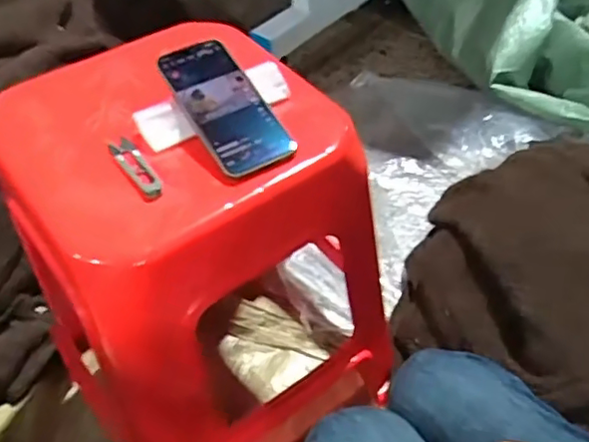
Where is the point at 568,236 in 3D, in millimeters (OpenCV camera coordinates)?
(392, 23, 828)

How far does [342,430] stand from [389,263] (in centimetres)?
68.4

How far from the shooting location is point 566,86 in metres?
1.33

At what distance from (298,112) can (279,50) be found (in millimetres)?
956

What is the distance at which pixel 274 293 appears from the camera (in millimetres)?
1106

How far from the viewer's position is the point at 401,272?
111.3 centimetres

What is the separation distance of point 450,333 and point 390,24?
1.10 m

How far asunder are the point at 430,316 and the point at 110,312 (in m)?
0.50

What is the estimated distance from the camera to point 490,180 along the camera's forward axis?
0.98m

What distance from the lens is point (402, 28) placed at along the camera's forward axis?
1.71m

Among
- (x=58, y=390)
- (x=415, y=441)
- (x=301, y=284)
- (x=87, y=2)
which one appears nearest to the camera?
(x=415, y=441)

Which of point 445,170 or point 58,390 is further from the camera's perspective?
point 445,170

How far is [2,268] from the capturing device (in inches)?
39.93

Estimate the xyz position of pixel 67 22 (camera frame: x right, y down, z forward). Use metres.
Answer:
(-0.426, -0.378, 1.237)

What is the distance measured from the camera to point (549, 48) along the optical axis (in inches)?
51.31

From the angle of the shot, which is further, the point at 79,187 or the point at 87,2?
the point at 87,2

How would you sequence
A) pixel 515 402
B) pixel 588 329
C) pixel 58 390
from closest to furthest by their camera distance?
pixel 515 402
pixel 588 329
pixel 58 390

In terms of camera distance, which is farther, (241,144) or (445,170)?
(445,170)

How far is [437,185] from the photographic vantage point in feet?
4.14

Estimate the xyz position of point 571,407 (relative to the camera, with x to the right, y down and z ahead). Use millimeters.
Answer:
(357, 239, 738)

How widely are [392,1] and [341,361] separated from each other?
4.034ft

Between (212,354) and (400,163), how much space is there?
1.884 feet

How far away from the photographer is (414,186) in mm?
1261
